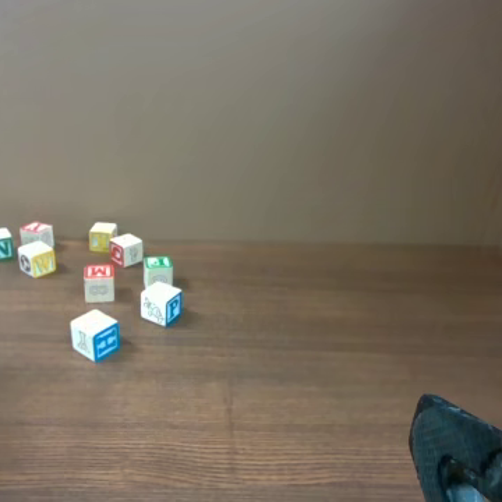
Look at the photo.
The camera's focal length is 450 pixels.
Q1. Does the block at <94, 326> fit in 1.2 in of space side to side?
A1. No.

